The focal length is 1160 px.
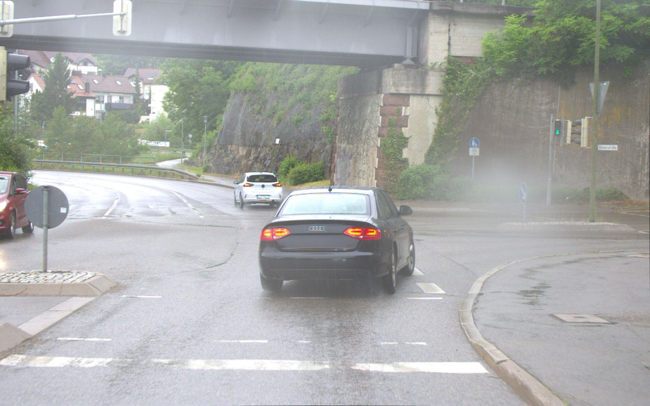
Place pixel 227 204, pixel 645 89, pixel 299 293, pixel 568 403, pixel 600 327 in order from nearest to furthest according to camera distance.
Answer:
pixel 568 403
pixel 600 327
pixel 227 204
pixel 299 293
pixel 645 89

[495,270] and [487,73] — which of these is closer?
[495,270]

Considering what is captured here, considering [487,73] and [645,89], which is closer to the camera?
[645,89]

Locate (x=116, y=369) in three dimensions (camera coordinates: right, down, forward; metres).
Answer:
(-1.64, 1.35, 9.20)

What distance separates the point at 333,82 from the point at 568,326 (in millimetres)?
56480

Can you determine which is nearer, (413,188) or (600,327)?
(600,327)

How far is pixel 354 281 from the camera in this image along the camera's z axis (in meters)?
14.0

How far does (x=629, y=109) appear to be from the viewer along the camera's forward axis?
145ft

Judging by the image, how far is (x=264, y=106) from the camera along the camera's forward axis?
78.6 meters

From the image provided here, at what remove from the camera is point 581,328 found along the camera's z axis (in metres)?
12.0

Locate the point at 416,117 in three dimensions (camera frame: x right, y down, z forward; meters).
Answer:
(3.88, -3.35, 48.01)

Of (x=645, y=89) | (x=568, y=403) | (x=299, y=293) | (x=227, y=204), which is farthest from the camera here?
(x=645, y=89)

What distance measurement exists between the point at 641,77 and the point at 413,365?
36800 mm

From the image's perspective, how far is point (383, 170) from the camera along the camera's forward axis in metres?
49.2

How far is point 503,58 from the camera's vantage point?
4613cm

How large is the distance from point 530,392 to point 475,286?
8.02 m

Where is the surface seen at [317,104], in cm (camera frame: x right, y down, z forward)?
(-29, -552, 6811)

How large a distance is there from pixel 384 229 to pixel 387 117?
3494cm

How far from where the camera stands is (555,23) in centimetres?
4540

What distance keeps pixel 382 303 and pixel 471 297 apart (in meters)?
1.33

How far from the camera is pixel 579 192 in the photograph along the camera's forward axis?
43424 mm

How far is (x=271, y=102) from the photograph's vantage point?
7777 centimetres

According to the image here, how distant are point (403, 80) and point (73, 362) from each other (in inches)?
1541
